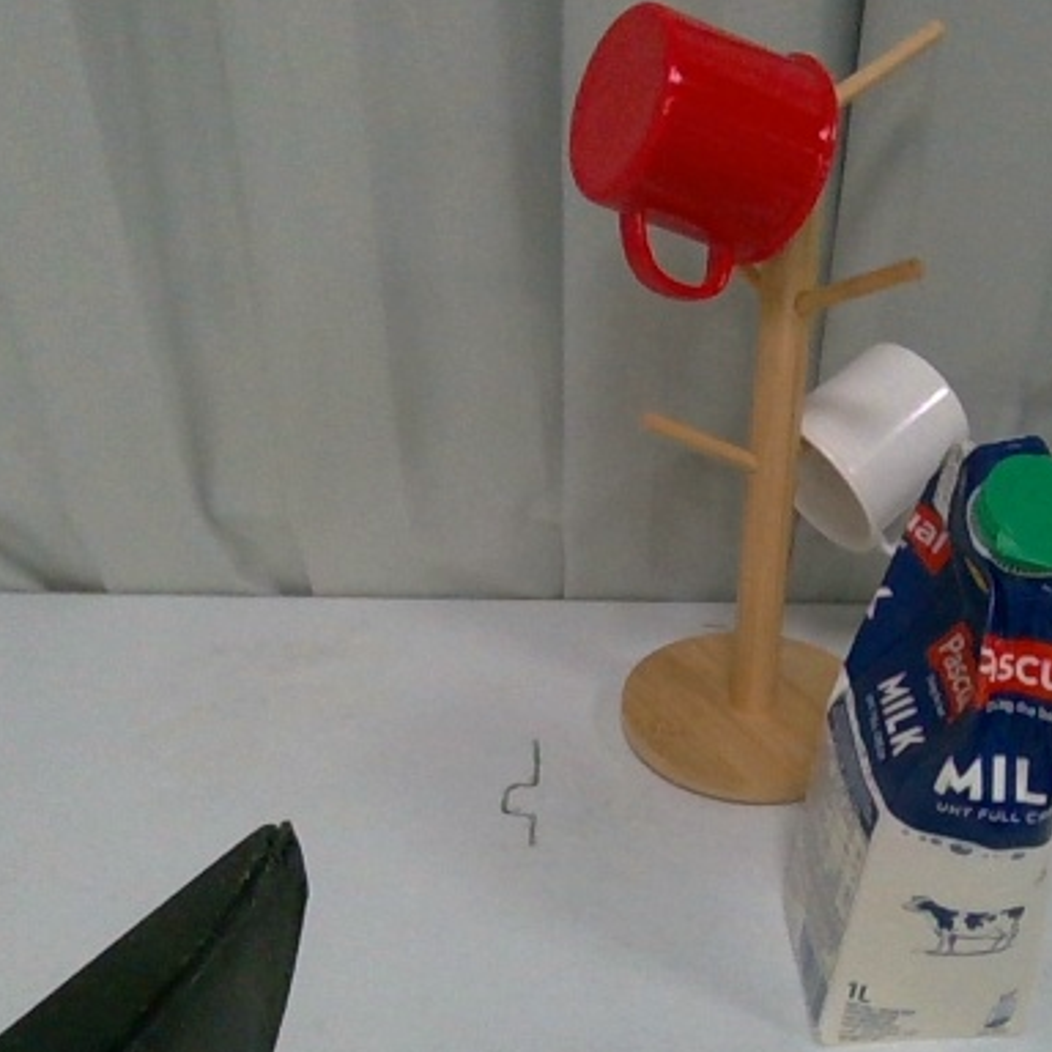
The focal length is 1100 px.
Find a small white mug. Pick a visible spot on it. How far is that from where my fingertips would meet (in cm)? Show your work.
Where the fingertips would meet: pixel (725, 836), depth ≈ 10.2 cm
Small white mug: pixel (883, 423), depth ≈ 45.2 cm
Ahead = object depth - fingertip depth = 45.2 - 10.2 = 35.0 cm
Right of the fingertips ≈ 9.6 cm
Down from the fingertips ≈ -9.7 cm
Total distance = √(ahead² + right² + down²) = √(35.0² + 9.6² + (-9.7)²) = 37.6 cm
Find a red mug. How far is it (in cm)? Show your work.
Pixel: (699, 130)
Opposite edges: (649, 287), (736, 36)
Apparent size = √((736 - 649)² + (287 - 36)²) = 266 px
True size ≈ 8.3 cm
Depth = focal length · true size / apparent size = 1100 · 8.3 / 266 = 34.3 cm
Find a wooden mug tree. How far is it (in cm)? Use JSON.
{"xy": [724, 710], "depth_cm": 51.6}
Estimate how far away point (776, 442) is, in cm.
44.3
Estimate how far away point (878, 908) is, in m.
0.332
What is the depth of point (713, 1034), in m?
0.381
